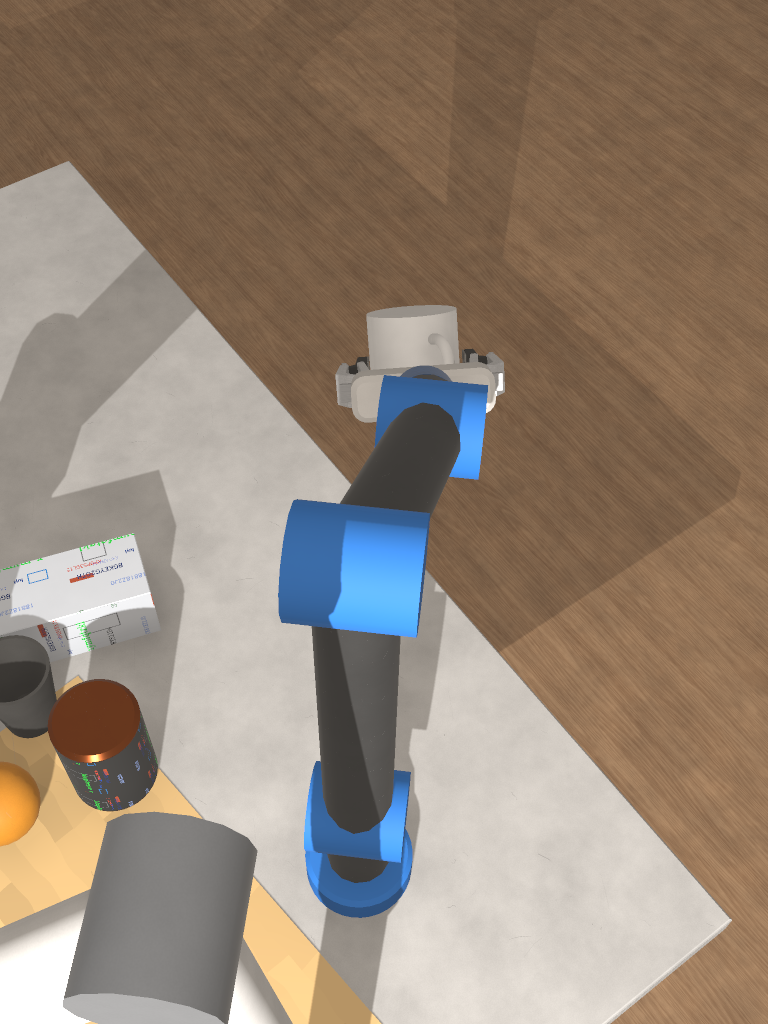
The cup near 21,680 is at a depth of one hundred nine centimetres.
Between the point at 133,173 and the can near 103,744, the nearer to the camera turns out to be the can near 103,744.
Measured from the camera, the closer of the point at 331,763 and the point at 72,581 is the point at 331,763.
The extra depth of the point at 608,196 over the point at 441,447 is one hundred eighty-five centimetres.
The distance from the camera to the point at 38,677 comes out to one hundred eight centimetres.
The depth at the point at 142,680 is one hundred twelve centimetres.
